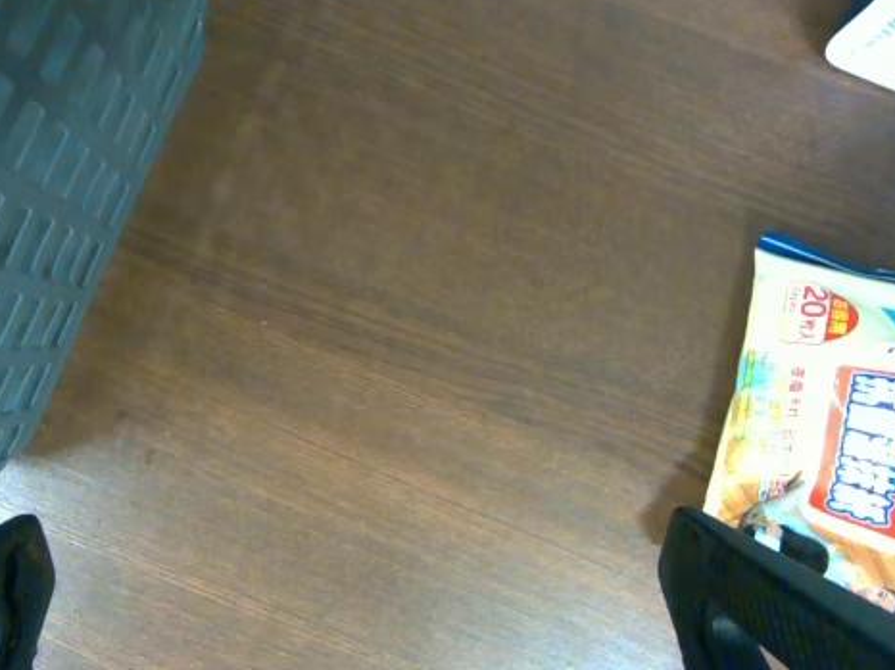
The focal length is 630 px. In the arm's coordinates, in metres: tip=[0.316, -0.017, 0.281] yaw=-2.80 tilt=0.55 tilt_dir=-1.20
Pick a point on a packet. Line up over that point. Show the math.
Packet: pixel (844, 469)
Going straight down, the gripper lands at: (363, 425)
Gap right in the image ≈ 0.278 m
Gap up in the image ≈ -0.021 m
Image right, in the arm's axes = (cos(yaw), sin(yaw)) = (cos(-2.80), sin(-2.80)) = (-0.942, -0.335)
Image up, in the arm's axes = (-sin(yaw), cos(yaw)) = (0.335, -0.942)
Move = gap right × image right + gap up × image up = 0.278 × (-0.942, -0.335) + (-0.021) × (0.335, -0.942) = (-0.269, -0.073) m
New position = tip + move = (0.316, -0.017) + (-0.269, -0.073) = (0.047, -0.090) m
Distance to move = √((-0.269)² + (-0.073)²) = 0.279 m
Already lined up (within 0.02 m)? 0.279 ≥ 0.02, so no
